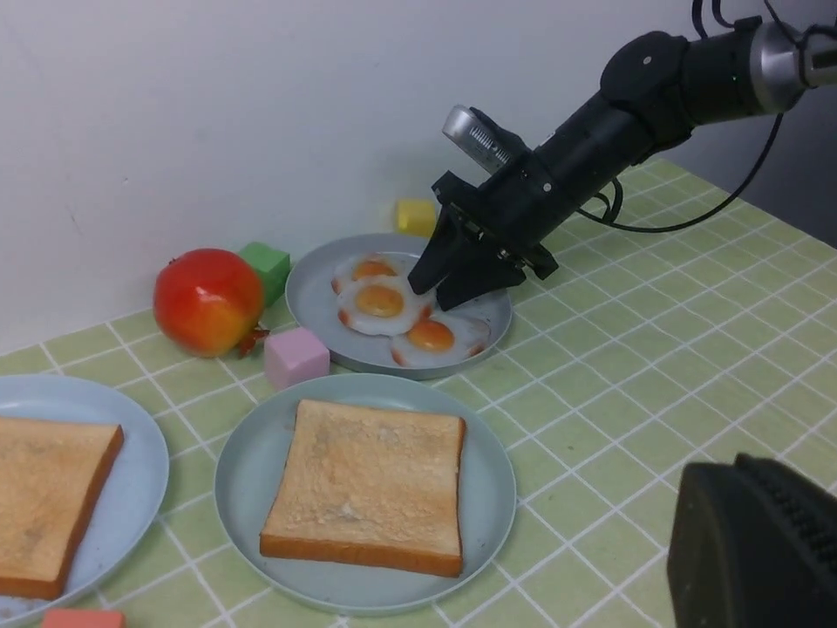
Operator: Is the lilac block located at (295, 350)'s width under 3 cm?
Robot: No.
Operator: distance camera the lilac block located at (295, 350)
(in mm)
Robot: 558
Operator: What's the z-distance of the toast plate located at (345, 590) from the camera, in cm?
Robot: 45.6
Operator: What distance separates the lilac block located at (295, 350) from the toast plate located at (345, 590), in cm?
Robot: 17.6
